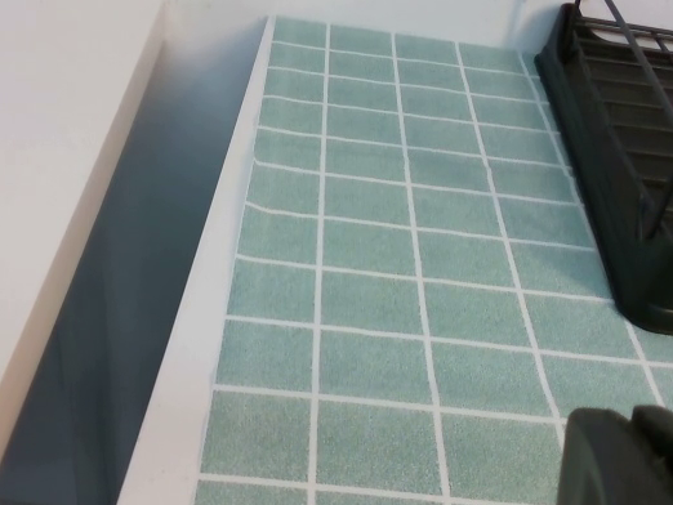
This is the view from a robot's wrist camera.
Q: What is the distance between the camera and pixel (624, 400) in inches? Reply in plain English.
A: Pixel (624, 400) sits about 13.4 inches away.
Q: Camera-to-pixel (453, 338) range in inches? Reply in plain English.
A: Roughly 14.1 inches.
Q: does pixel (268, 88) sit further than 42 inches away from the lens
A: No.
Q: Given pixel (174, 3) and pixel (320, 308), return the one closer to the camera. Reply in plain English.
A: Pixel (320, 308) is closest.
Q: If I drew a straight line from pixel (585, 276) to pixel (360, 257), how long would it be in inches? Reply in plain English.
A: About 4.6 inches apart.
